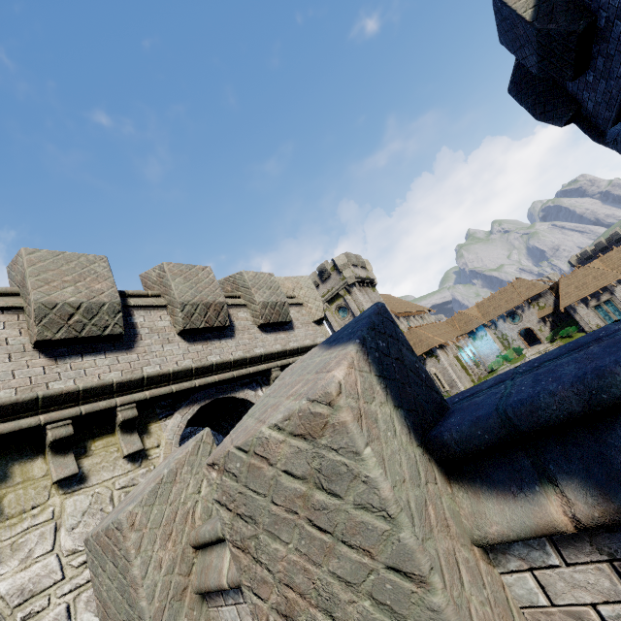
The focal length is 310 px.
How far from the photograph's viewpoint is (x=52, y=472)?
4762 millimetres

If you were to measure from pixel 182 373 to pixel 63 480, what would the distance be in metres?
2.56

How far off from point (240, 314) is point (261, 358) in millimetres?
1442

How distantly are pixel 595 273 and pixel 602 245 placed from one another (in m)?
24.5

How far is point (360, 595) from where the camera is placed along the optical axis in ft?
4.70

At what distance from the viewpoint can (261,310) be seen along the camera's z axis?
9.19m

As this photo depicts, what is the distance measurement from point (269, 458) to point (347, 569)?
638 mm

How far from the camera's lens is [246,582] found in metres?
1.92

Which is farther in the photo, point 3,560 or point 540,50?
point 540,50

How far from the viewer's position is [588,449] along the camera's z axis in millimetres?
1356

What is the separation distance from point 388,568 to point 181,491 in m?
2.98

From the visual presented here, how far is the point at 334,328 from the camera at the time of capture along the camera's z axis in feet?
124

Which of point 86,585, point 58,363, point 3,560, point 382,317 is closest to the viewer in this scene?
point 382,317

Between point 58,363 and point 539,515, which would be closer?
point 539,515

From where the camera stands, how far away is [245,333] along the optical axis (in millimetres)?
8758

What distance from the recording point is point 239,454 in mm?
1938

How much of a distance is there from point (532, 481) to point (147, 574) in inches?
135

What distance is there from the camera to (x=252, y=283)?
9.45 meters

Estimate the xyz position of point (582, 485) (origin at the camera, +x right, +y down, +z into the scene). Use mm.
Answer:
(1154, 743, 1316)

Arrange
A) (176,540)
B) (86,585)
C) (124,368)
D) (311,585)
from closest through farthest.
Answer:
(311,585)
(176,540)
(86,585)
(124,368)

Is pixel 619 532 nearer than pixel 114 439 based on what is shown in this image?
Yes

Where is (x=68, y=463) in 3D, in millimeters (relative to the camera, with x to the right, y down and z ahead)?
(-3862, 2438, 4953)

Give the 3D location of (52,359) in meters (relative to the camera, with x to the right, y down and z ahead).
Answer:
(-4.40, 0.84, 5.31)
